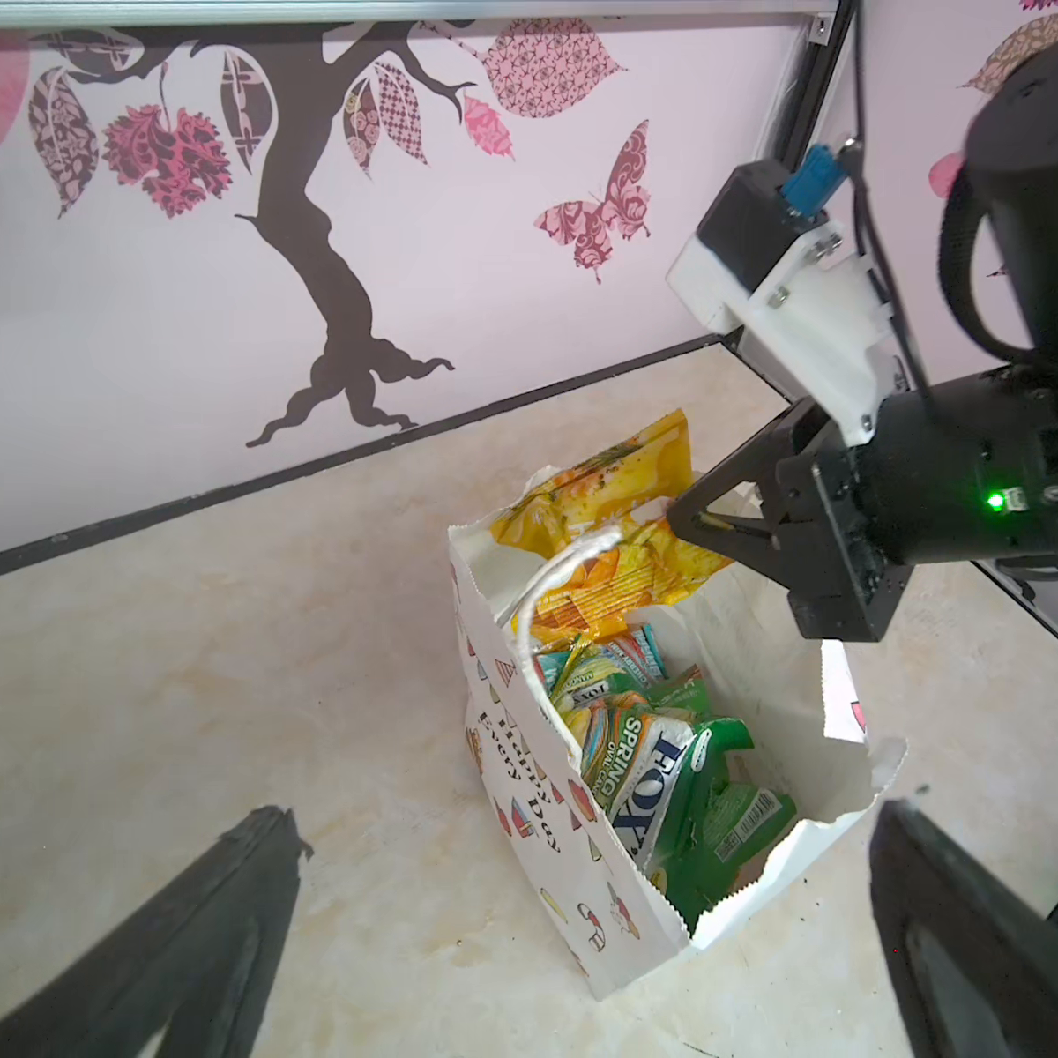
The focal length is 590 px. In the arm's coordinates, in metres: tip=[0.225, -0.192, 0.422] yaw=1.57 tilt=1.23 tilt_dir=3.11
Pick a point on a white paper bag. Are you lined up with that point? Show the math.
White paper bag: pixel (776, 677)
Spot straight below the gripper: (513, 1046)
Offset right in the image: about 0.144 m
Offset up in the image: about 0.147 m
Image right, in the arm's axes = (cos(yaw), sin(yaw)) = (cos(1.57), sin(1.57)) = (0.001, 1.000)
Image up, in the arm's axes = (-sin(yaw), cos(yaw)) = (-1.000, 0.001)
Move = offset right * image right + offset up * image up = 0.144 * (0.001, 1.000) + 0.147 * (-1.000, 0.001) = (-0.147, 0.144) m
Goal = tip + move = (0.225, -0.192) + (-0.147, 0.144) = (0.078, -0.048) m
Distance to move = sqrt((-0.147)^2 + 0.144^2) = 0.206 m
Lined up (within 0.02 m)? 0.206 >= 0.02, so no
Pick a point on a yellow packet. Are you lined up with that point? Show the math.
Yellow packet: pixel (635, 472)
Spot straight below the gripper: (513, 1046)
Offset right in the image: about 0.047 m
Offset up in the image: about 0.208 m
Image right, in the arm's axes = (cos(yaw), sin(yaw)) = (cos(1.57), sin(1.57)) = (0.001, 1.000)
Image up, in the arm's axes = (-sin(yaw), cos(yaw)) = (-1.000, 0.001)
Move = offset right * image right + offset up * image up = 0.047 * (0.001, 1.000) + 0.208 * (-1.000, 0.001) = (-0.208, 0.047) m
Goal = tip + move = (0.225, -0.192) + (-0.208, 0.047) = (0.017, -0.145) m
Distance to move = sqrt((-0.208)^2 + 0.047^2) = 0.213 m
Lined up (within 0.02 m)? 0.213 >= 0.02, so no
